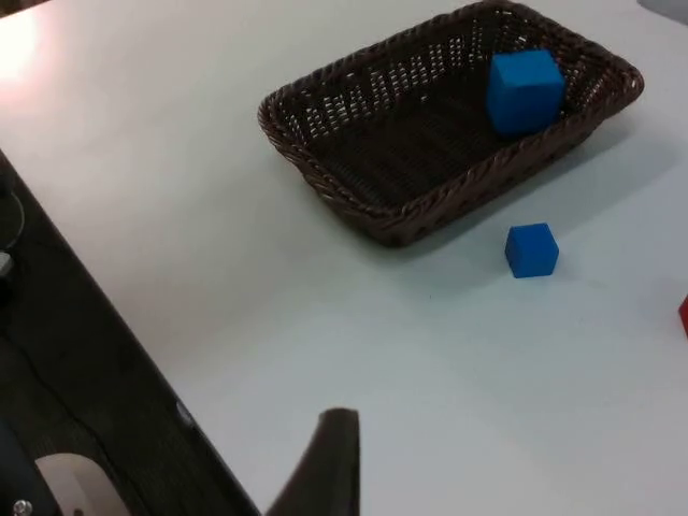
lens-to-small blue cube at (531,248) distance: 0.495 meters.
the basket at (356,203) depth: 0.486 meters.
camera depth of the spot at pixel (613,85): 0.580 meters.
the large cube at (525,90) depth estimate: 0.564 meters.
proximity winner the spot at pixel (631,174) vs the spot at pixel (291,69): The spot at pixel (631,174).
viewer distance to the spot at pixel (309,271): 0.526 meters.
